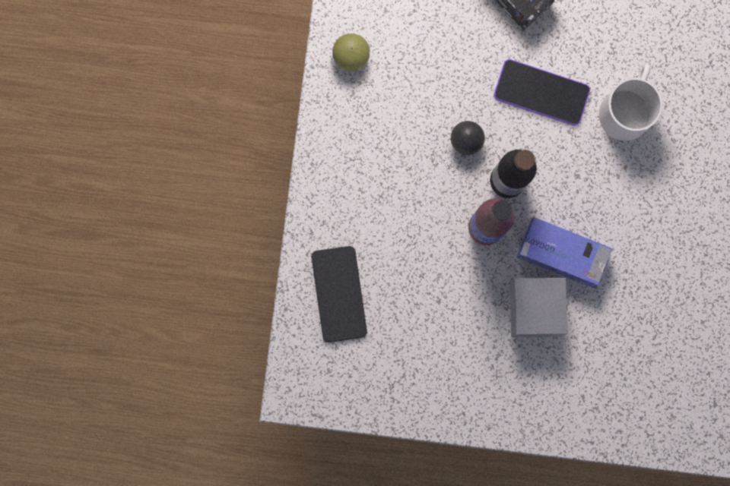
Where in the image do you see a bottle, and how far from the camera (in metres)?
(513, 173), 2.951 metres

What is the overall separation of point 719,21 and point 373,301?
2.449ft

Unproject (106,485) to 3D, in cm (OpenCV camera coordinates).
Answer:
(-50.6, 47.6, 371.4)

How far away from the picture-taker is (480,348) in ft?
10.147

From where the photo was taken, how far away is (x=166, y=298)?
3.759 meters

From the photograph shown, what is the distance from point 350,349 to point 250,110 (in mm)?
870

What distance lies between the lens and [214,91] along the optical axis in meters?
3.807

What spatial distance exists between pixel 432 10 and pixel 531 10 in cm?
17.1

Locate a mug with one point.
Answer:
(630, 107)

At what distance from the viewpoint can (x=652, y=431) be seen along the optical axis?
3.090 m

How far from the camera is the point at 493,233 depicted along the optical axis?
2.967 m

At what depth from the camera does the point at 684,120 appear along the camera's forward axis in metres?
3.148

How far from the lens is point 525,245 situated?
3063 mm

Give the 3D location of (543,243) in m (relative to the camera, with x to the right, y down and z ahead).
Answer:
(0.288, 0.001, 3.065)

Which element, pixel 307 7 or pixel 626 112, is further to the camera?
pixel 307 7

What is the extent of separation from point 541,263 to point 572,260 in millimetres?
52

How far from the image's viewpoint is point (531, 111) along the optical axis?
10.276 feet

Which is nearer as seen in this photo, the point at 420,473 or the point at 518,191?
the point at 518,191
